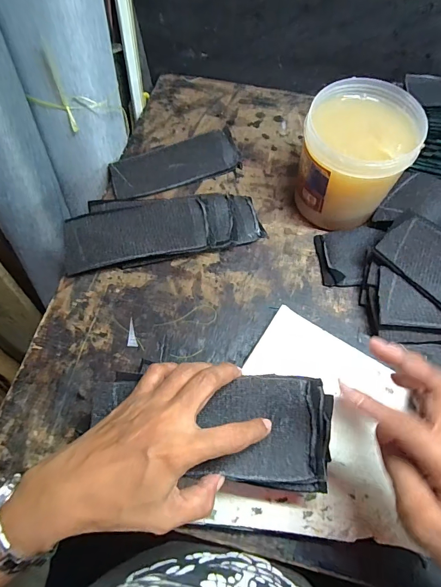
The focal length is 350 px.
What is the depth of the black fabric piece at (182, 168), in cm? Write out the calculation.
Edge pixels: (110, 185), (236, 148)
Actual size ≈ 18.8 cm
Apparent size = √((236 - 110)² + (185 - 148)²) = 131 px
Distance from the camera = focal length · actual size / apparent size = 350 · 18.8 / 131 = 50.2 cm
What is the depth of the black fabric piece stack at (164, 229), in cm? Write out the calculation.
Edge pixels: (63, 242), (255, 211)
Actual size ≈ 24.9 cm
Apparent size = √((255 - 63)² + (242 - 211)²) = 194 px
Distance from the camera = focal length · actual size / apparent size = 350 · 24.9 / 194 = 44.9 cm
